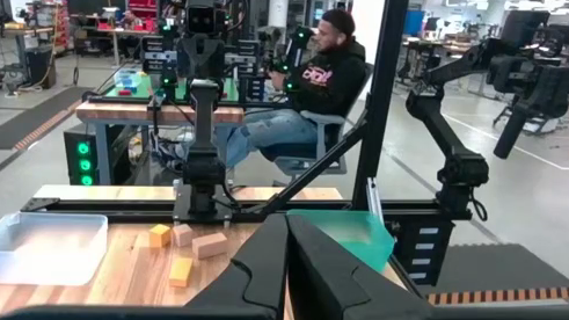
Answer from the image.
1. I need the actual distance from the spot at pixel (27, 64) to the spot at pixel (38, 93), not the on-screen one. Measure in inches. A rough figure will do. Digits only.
18
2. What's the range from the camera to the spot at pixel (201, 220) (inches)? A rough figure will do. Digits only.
31
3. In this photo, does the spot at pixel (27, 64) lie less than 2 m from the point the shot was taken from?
no
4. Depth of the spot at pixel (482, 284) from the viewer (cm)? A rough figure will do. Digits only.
205
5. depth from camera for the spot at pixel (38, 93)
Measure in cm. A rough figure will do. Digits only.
500
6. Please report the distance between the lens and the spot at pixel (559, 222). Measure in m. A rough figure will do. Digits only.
2.99
